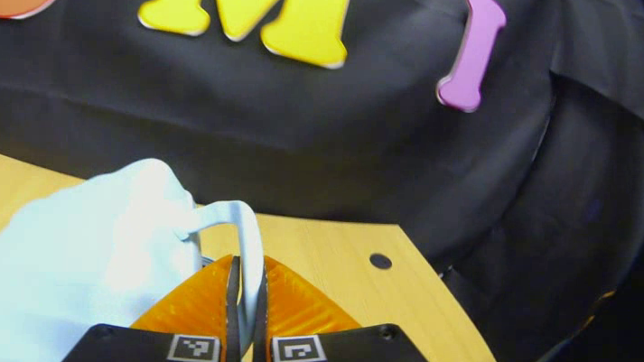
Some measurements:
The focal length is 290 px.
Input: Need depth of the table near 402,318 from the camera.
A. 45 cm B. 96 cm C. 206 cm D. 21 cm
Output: A. 45 cm
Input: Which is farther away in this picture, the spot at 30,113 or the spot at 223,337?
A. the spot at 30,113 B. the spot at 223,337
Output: A. the spot at 30,113
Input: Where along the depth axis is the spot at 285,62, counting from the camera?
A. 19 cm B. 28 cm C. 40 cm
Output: C. 40 cm
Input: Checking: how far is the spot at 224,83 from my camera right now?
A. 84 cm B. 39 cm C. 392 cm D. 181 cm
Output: B. 39 cm
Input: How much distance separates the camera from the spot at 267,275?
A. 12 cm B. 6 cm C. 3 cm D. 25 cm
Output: A. 12 cm
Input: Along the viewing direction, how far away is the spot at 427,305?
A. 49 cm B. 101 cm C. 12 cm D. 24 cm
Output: A. 49 cm
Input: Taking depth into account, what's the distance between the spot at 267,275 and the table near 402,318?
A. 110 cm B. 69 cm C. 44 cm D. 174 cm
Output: C. 44 cm
